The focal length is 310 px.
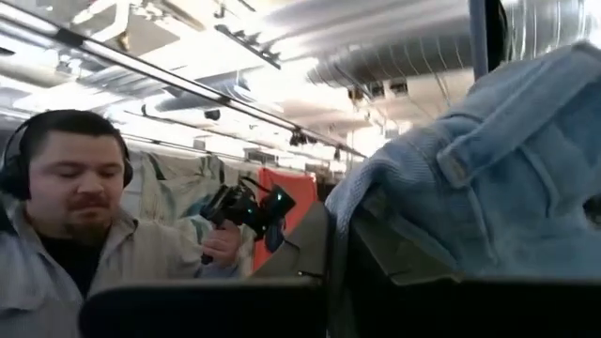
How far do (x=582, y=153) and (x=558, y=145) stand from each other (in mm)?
11

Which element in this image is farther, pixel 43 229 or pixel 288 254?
pixel 43 229

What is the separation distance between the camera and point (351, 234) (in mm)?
83

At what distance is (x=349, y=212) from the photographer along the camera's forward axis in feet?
0.289

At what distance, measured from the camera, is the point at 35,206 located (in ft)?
1.577

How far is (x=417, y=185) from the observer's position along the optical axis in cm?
10.2

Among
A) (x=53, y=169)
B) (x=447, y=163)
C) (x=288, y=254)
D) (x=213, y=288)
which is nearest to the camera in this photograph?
(x=213, y=288)

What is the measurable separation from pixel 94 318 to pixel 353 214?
6.7 cm

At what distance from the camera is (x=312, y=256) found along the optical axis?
0.066 m

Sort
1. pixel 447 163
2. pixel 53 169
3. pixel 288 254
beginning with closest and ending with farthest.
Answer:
1. pixel 288 254
2. pixel 447 163
3. pixel 53 169

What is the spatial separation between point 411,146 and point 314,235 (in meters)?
0.050

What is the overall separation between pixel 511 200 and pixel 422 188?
0.145 feet

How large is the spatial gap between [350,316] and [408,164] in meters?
0.051

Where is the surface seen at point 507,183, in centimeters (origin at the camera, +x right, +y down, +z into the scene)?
(8.1, 0.6, 11.6)

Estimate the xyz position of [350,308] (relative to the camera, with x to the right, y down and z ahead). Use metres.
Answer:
(0.015, 0.041, 0.087)

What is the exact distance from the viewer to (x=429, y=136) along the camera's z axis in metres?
0.105

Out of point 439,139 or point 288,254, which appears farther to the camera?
point 439,139

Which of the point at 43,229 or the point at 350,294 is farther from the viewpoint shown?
the point at 43,229

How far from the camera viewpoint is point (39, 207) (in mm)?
480

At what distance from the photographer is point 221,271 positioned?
1.876 feet

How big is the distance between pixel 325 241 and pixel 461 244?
0.065 m

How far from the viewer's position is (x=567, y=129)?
113mm

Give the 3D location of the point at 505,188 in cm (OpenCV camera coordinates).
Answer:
(8.0, 0.8, 11.6)
